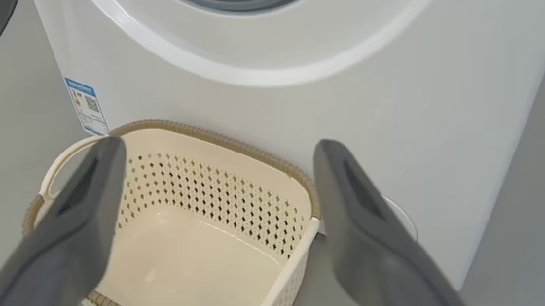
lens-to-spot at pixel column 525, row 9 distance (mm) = 311
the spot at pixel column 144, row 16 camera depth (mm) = 505
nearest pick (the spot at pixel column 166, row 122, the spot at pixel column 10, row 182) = spot at pixel column 166, row 122
